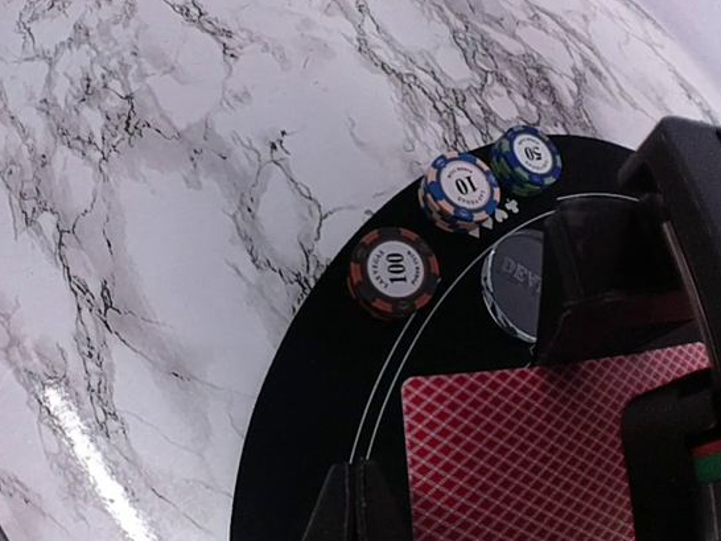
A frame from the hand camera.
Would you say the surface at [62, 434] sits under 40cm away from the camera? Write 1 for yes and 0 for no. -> 1
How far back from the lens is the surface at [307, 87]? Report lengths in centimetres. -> 24.6
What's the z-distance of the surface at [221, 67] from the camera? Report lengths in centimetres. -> 23.9
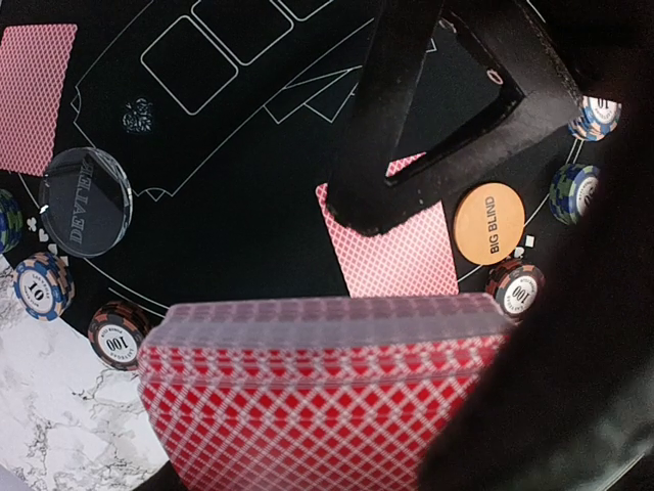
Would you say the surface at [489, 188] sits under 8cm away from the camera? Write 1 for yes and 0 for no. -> 0
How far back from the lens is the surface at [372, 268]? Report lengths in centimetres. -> 18.8
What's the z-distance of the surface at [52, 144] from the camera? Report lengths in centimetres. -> 14.2
